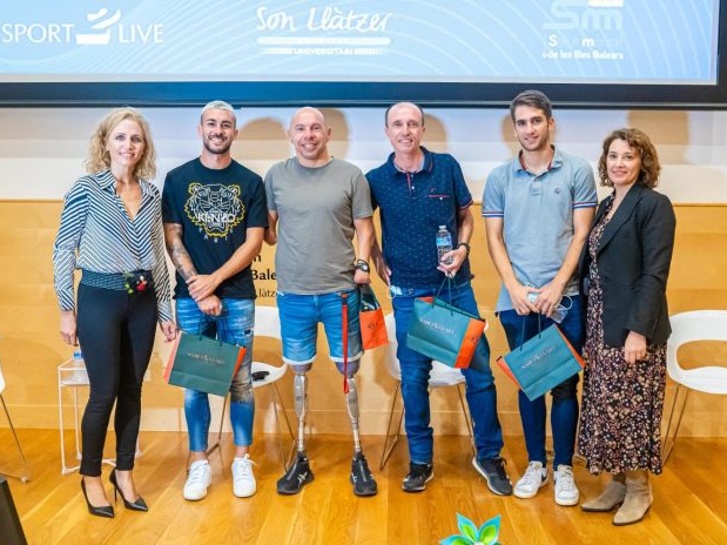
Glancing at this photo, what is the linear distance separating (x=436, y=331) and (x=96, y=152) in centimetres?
157

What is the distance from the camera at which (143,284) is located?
299cm

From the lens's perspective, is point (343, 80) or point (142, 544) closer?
point (142, 544)

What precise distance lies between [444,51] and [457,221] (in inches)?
41.7

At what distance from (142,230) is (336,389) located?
1.63 metres

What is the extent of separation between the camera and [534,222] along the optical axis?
3117mm

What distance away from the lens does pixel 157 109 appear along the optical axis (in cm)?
406

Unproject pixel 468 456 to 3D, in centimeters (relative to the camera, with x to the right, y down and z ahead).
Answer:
(53, 93, 379)

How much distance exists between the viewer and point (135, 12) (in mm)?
3909

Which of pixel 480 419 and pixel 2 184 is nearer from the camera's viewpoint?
pixel 480 419

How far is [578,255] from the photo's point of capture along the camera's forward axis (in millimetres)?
3064

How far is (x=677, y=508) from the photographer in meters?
3.14

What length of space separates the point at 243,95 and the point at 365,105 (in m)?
0.64

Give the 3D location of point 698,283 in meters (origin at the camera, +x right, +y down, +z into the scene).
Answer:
(1.83, 0.06, 4.06)

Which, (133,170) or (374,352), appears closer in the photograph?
(133,170)

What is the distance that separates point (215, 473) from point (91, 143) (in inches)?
64.3

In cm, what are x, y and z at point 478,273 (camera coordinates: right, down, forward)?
(63, 0, 409)

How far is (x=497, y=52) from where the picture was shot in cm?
388

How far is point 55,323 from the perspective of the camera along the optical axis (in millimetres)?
4248

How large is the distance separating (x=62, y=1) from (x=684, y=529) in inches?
152

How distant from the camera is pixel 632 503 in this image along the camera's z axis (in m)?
3.02
